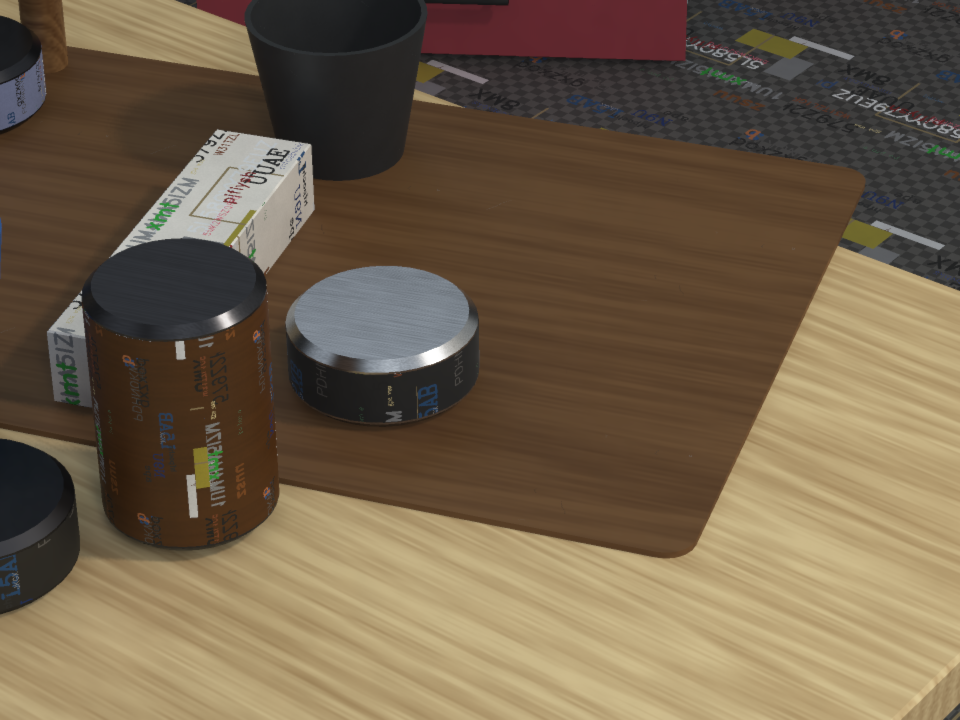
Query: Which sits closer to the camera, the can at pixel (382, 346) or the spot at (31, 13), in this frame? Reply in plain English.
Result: The can at pixel (382, 346) is nearer.
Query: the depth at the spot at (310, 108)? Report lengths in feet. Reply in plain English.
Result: I'd estimate 4.7 feet.
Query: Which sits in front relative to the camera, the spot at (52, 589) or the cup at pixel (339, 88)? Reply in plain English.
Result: The spot at (52, 589) is closer to the camera.
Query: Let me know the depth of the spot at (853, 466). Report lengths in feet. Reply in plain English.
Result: Somewhere near 4.1 feet.
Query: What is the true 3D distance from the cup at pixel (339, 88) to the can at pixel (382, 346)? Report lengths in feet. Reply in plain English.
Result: Best guess: 0.6 feet.
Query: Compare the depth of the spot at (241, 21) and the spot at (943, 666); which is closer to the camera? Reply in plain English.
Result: The spot at (943, 666) is the nearer one.
